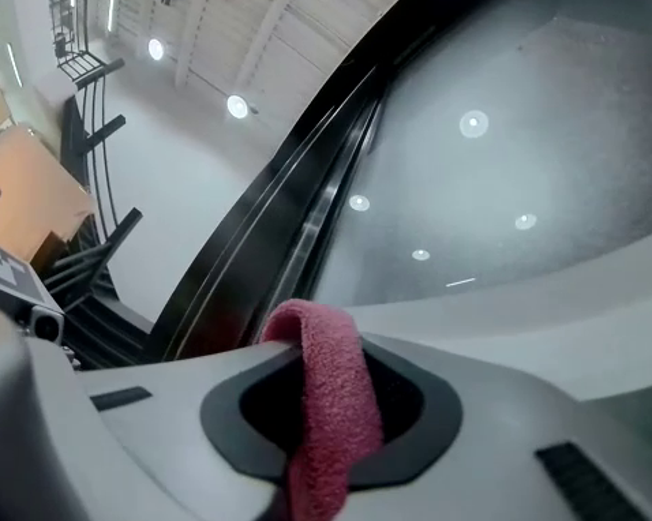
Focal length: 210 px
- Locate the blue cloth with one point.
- The camera can't see the blue cloth from here.
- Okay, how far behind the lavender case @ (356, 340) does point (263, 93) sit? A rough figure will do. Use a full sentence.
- This image doesn't seem to have a lavender case in it.
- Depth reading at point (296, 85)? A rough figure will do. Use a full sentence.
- As far as I can tell, point (296, 85) is 11 ft from the camera.
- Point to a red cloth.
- (323, 418)
